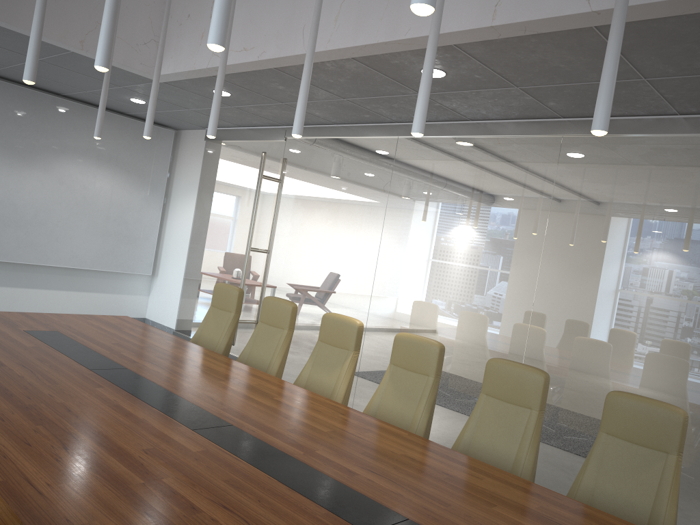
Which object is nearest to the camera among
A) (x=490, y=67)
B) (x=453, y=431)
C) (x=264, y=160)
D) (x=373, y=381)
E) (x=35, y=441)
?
(x=35, y=441)

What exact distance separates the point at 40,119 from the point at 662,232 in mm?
8127

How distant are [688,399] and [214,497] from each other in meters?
4.02

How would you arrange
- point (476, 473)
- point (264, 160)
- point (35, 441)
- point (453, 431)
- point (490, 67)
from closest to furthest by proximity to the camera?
1. point (35, 441)
2. point (476, 473)
3. point (490, 67)
4. point (453, 431)
5. point (264, 160)

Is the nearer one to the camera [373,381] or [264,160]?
[373,381]

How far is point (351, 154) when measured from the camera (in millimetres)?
7556

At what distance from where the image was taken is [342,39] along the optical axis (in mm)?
4730

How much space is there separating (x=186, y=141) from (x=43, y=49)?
12.7ft

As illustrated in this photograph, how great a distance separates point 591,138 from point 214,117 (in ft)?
11.0

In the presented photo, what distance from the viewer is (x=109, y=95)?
8348 mm

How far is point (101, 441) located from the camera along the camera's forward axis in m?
2.76

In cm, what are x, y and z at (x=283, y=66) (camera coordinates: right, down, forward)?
(-61, -178, 550)

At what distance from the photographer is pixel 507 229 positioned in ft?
19.7

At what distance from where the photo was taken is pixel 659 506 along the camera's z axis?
3.20 metres

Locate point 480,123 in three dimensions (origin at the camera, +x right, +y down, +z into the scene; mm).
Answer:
(1362, -1447, 6307)

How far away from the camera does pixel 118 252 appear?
982 centimetres

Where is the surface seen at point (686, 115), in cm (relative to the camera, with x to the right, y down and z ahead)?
(276, -121, 497)

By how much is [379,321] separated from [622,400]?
147 inches

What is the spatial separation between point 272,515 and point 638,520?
210 centimetres

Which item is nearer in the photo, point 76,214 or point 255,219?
point 255,219

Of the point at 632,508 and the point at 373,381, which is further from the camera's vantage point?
the point at 373,381

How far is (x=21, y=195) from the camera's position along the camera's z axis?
866cm

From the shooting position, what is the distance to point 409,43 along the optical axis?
14.4 ft
